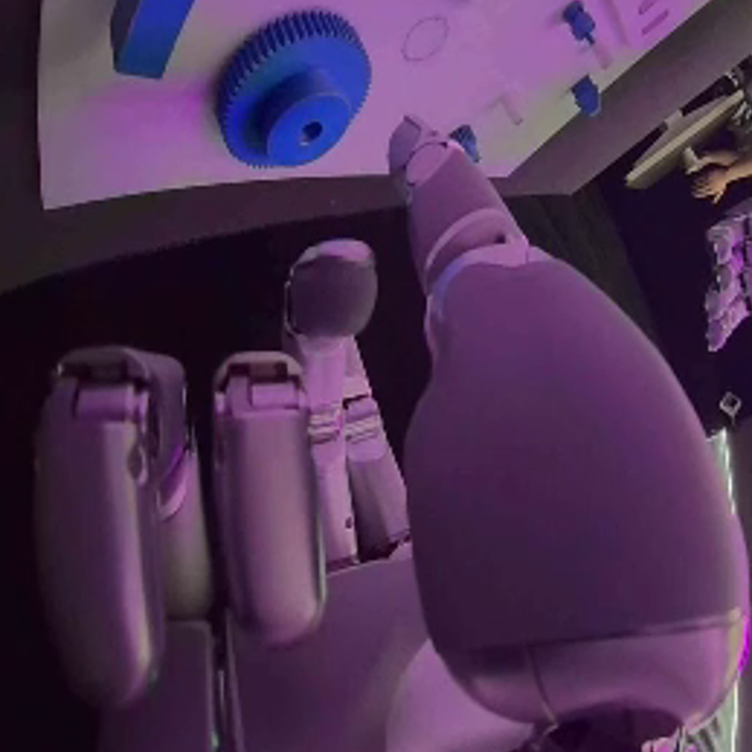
How wide should I open the fingers to get around the gear?
Options: 58 mm | 82 mm | 161 mm | 115 mm
58 mm
Please report the distance between the lens and the gear.
Options: 187 mm | 120 mm
120 mm
